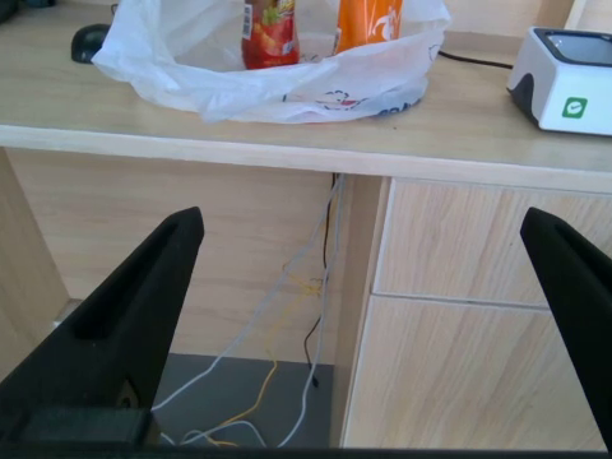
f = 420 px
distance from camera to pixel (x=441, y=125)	38 cm
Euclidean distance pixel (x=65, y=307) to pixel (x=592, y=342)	132 cm
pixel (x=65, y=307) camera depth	119 cm
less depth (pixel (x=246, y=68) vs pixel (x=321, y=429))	pixel (x=246, y=68)
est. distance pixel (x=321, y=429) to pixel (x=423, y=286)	87 cm
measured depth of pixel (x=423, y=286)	40 cm
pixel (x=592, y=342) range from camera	9 cm
